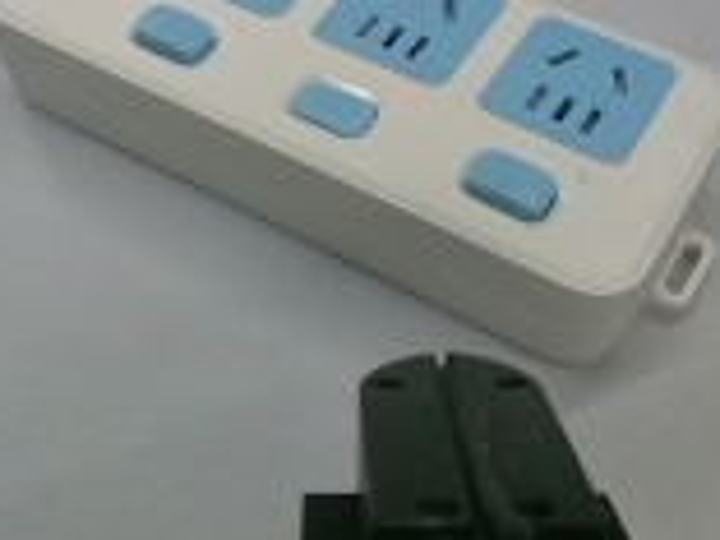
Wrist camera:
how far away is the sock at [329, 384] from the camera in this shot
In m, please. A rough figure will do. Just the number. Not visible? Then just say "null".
null

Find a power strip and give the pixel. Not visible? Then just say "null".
[362, 71]

